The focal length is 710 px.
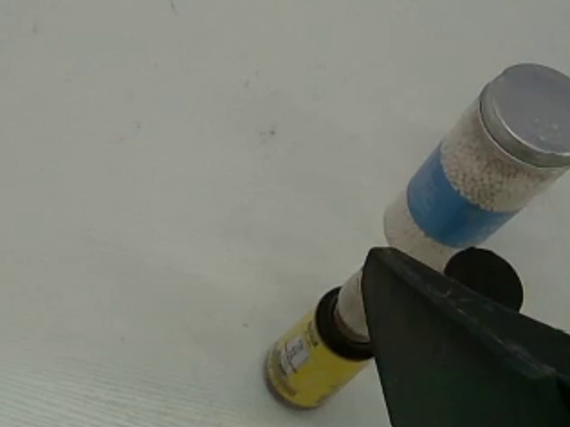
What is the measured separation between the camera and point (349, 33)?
559 millimetres

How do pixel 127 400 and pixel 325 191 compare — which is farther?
pixel 325 191

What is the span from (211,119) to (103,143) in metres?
0.079

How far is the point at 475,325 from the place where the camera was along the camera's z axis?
0.342 feet

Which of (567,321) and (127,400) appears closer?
(127,400)

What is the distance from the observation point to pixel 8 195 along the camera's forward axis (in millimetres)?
434

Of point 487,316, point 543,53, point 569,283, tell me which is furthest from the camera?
point 543,53

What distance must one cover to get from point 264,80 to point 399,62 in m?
0.111

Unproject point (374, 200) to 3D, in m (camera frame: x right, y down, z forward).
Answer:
(0.059, -0.009, 0.497)

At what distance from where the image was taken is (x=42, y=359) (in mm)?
396

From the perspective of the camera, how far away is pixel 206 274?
444 millimetres

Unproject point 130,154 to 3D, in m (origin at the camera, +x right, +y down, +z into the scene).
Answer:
(-0.104, -0.040, 0.468)

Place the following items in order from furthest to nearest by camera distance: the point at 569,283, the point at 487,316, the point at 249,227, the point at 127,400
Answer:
the point at 569,283 → the point at 249,227 → the point at 127,400 → the point at 487,316

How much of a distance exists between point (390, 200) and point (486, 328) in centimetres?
40.0

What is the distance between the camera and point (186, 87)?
19.77 inches

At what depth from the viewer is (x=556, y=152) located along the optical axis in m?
0.356

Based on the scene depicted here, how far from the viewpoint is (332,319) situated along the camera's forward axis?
1.069ft

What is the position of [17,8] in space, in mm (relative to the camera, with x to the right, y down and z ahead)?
(-200, -154, 498)

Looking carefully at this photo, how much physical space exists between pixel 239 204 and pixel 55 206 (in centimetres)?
12.1

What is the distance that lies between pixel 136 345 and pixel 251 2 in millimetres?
287

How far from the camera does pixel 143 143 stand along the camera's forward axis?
47.3 centimetres

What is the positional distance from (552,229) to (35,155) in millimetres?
359

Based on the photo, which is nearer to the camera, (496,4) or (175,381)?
(175,381)
